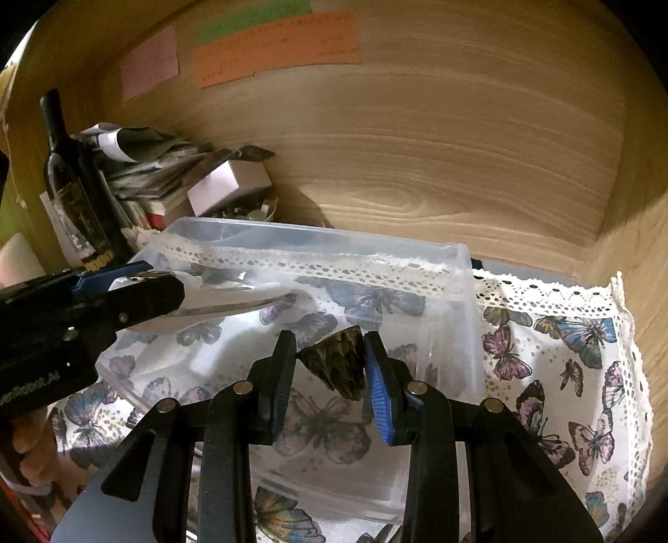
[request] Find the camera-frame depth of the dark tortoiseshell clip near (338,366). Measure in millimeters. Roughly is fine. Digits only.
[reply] 112
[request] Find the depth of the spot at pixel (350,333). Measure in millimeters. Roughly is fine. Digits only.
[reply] 125
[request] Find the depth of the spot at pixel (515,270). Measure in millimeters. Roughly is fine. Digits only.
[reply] 212
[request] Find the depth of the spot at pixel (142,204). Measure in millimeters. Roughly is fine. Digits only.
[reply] 233
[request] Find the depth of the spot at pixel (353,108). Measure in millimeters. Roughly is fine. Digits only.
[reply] 218
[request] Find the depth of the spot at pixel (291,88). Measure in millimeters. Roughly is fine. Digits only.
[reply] 217
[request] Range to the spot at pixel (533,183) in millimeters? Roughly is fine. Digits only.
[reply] 198
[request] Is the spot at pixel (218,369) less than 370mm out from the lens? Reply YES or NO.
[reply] YES.
